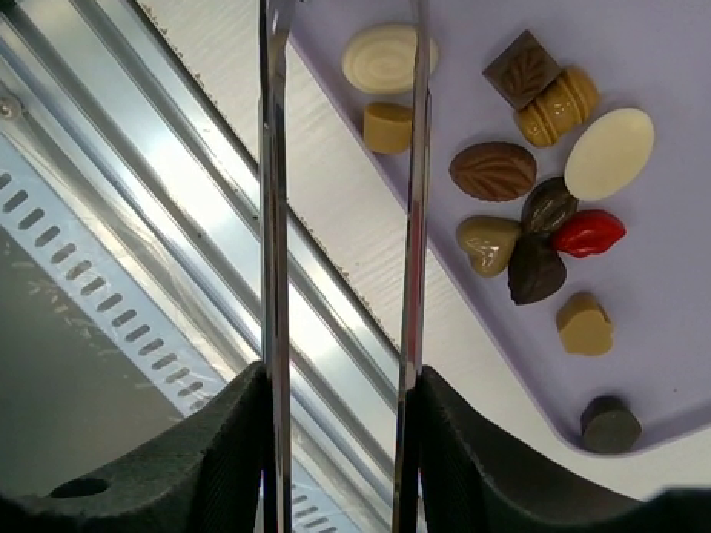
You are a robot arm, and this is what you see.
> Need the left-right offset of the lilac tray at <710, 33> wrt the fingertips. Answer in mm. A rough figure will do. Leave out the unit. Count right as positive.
+139
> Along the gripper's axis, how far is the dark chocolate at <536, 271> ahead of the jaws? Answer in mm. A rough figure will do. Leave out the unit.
96
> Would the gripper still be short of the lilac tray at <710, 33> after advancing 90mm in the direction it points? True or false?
True.
